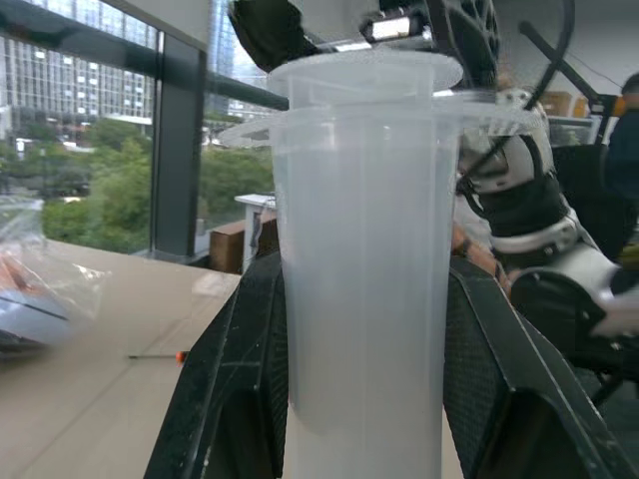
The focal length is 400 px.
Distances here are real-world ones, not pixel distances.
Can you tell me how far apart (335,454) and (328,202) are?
5.4cm

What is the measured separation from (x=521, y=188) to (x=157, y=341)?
1.290ft

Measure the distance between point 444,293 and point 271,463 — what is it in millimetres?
42

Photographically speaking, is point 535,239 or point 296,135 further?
point 535,239

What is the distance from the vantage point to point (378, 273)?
7.1 cm

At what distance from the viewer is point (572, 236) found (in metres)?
0.28

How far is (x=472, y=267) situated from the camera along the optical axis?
0.08 m

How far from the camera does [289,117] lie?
70mm

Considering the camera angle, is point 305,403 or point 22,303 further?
point 22,303

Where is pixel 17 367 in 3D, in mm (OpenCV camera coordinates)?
(-278, 118, 358)

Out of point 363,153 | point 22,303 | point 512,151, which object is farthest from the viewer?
point 22,303

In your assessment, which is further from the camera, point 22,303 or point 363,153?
point 22,303

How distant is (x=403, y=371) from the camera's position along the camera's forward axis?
7.5 cm

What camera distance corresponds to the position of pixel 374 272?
0.07 metres

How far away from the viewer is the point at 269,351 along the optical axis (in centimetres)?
6.4

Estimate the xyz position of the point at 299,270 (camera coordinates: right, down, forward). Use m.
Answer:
(-0.004, 0.006, 0.077)

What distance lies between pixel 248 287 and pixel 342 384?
0.089 ft

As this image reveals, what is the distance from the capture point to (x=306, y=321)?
0.08 meters

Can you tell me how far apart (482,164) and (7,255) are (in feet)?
1.56

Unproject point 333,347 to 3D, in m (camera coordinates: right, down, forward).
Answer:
(0.003, 0.021, 0.077)

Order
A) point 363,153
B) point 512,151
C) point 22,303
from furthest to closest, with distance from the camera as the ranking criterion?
point 22,303, point 512,151, point 363,153

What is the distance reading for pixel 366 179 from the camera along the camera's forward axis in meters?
0.07
